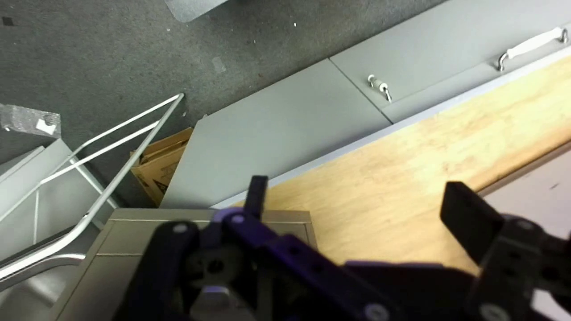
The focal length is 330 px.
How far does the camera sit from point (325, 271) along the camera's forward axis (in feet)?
0.274

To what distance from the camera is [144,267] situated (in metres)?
0.090

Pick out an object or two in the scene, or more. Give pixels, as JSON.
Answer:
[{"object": "beige cabinet", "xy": [120, 263]}]

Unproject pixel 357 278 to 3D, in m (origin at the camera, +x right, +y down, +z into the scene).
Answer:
(0.017, 0.028, 0.078)

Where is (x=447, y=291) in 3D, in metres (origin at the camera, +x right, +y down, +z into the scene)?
(0.042, 0.034, 0.086)

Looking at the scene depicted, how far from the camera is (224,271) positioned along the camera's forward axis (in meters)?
0.114

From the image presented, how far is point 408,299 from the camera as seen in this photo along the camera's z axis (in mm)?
83

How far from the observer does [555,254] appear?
11.0cm

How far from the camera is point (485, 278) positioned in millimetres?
79

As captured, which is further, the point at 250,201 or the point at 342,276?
the point at 250,201

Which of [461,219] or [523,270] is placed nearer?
[523,270]

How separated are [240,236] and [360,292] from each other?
0.148 feet

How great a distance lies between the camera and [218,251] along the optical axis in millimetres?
111

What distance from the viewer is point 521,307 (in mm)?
70

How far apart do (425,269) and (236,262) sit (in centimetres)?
6.0
